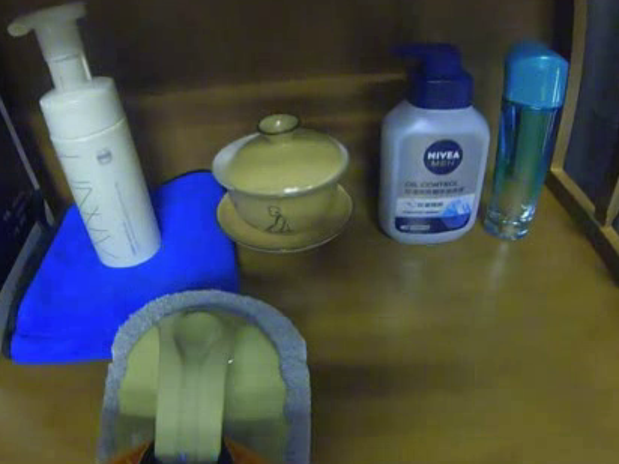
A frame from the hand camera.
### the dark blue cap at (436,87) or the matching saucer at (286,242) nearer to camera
Closer: the dark blue cap

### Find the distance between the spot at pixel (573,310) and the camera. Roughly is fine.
The depth is 259 mm.

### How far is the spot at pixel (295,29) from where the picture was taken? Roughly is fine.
The spot at pixel (295,29) sits about 290 mm away.

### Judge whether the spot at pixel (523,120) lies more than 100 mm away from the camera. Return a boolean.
true

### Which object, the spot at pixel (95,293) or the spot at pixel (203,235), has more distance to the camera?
My answer is the spot at pixel (203,235).

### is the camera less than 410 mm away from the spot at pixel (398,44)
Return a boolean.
true

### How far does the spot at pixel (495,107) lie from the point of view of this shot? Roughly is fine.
330 mm from the camera.

